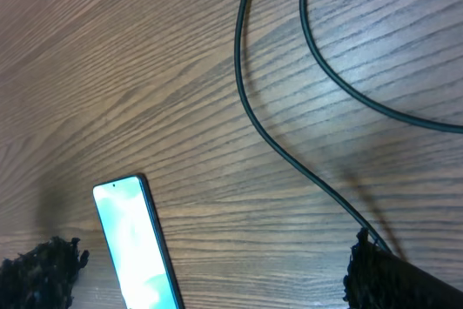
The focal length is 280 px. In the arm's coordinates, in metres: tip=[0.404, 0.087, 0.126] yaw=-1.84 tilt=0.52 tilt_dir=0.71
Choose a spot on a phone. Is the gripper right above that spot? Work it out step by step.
Phone: at (126, 210)
Going straight down, the gripper lands at: (292, 173)
Offset right in the picture ≈ -0.162 m
Offset up in the picture ≈ -0.054 m
Picture right, in the arm's axes = (cos(yaw), sin(yaw)) = (cos(-1.84), sin(-1.84)) = (-0.266, -0.964)
Picture up, in the arm's axes = (-sin(yaw), cos(yaw)) = (0.964, -0.266)
Move = offset right × picture right + offset up × picture up = -0.162 × (-0.266, -0.964) + (-0.054) × (0.964, -0.266) = (-0.009, 0.171) m
New position = tip + move = (0.404, 0.087) + (-0.009, 0.171) = (0.395, 0.258) m
Distance to move = √((-0.009)² + 0.171²) = 0.171 m
Lined up (within 0.02 m)? 0.171 ≥ 0.02, so no
